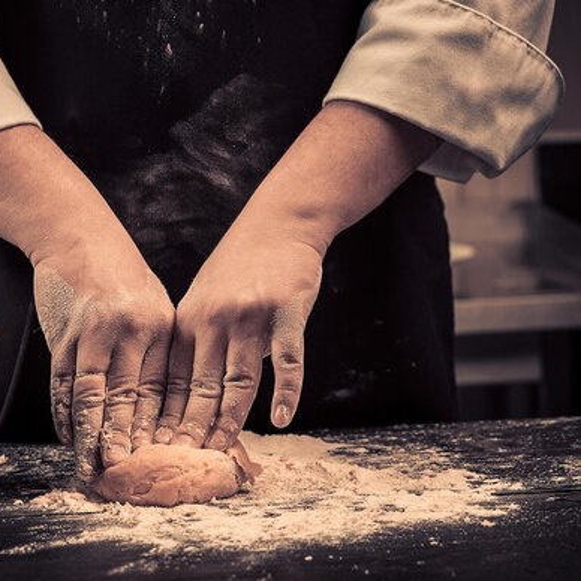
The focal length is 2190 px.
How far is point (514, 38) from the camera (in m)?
1.707
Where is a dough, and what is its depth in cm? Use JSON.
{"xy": [175, 475], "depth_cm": 148.9}
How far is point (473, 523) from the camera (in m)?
1.412
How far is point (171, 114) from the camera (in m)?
1.775
